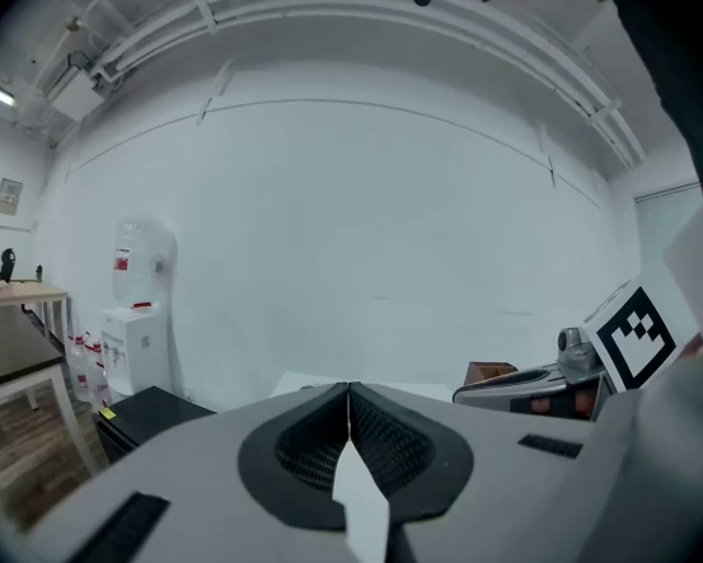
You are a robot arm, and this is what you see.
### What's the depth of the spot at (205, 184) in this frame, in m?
~0.841m.

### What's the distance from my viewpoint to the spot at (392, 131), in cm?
~87.4cm.

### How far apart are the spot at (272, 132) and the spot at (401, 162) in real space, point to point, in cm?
~70.6cm.

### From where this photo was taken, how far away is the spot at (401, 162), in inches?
~34.4in.

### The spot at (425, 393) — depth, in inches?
~23.8in.

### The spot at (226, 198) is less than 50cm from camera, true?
No.

